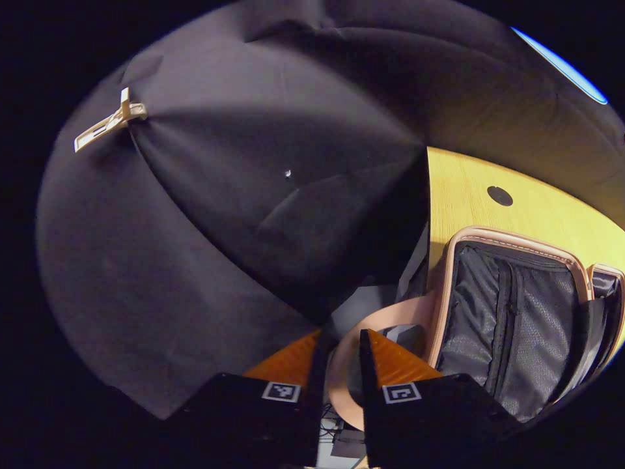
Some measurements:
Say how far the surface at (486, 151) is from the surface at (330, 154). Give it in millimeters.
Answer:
~314 millimeters
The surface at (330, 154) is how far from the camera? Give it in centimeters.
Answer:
It's about 33.7 centimeters away.
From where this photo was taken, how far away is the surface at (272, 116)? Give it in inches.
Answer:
I'd say 9.7 inches.
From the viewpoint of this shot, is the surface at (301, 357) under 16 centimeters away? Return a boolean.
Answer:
True
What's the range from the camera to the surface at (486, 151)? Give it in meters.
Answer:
0.280 meters or so.
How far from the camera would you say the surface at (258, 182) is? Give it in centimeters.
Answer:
Maybe 30.8 centimeters.
